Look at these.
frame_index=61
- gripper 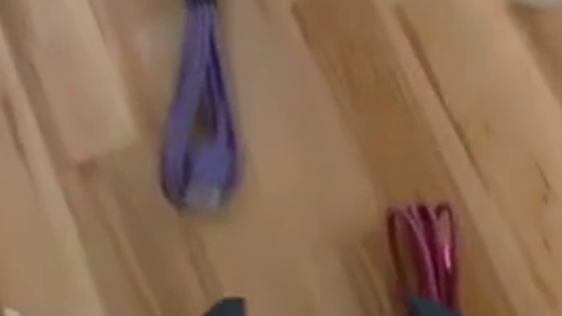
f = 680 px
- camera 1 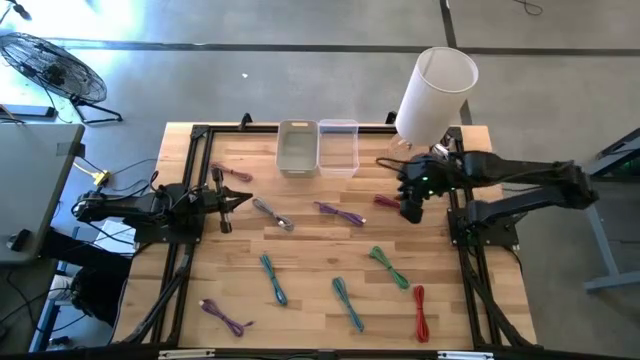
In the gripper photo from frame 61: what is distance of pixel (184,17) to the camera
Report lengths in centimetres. 33.2 cm
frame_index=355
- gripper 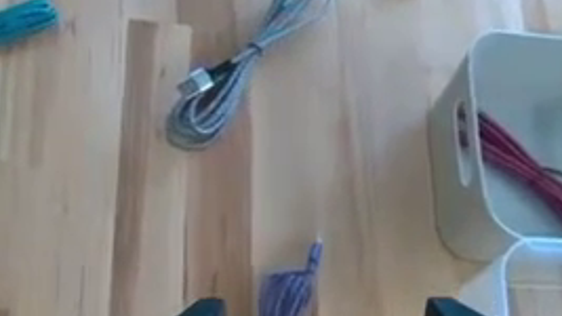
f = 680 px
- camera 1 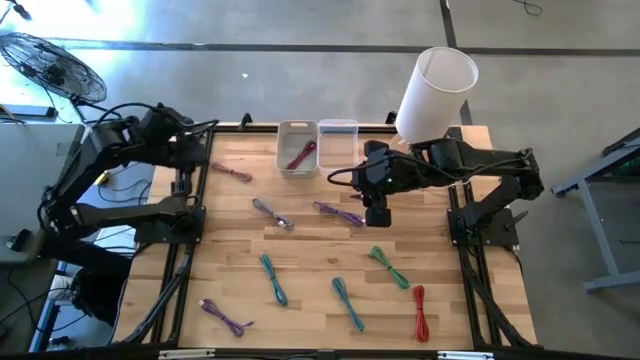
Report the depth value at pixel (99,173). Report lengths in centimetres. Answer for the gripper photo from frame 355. 44.2 cm
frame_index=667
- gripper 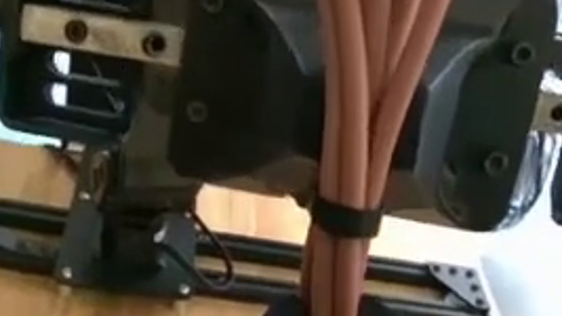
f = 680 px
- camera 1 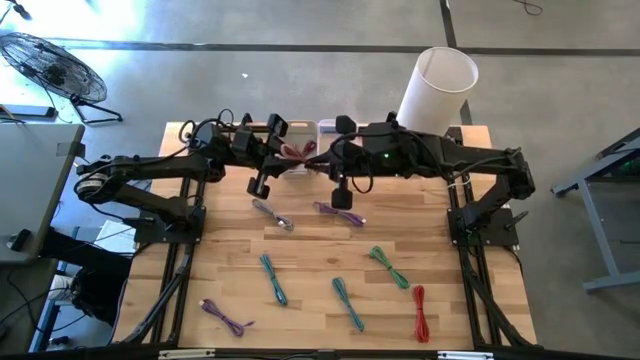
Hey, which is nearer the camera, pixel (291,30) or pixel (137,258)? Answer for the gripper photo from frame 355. Pixel (137,258)
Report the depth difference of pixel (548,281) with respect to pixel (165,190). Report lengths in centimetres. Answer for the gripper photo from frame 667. 167.6 cm
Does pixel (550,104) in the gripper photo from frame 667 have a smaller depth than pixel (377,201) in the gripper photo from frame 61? Yes
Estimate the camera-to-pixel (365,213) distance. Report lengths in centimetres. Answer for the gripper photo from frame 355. 47.1 cm
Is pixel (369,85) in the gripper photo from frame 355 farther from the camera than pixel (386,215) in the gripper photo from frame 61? Yes
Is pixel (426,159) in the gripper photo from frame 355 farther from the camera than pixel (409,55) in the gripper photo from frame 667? Yes
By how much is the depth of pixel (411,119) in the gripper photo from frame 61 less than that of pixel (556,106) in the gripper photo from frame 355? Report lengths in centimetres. 20.7 cm
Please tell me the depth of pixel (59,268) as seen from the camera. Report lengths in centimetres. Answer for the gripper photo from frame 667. 60.8 cm
